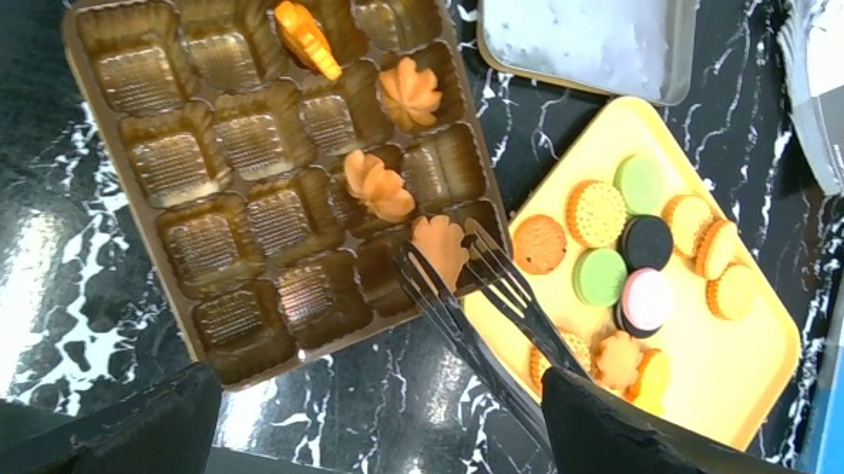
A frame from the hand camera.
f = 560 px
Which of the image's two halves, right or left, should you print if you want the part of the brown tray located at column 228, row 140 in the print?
left
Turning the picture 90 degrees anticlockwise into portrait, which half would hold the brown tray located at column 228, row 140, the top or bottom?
bottom
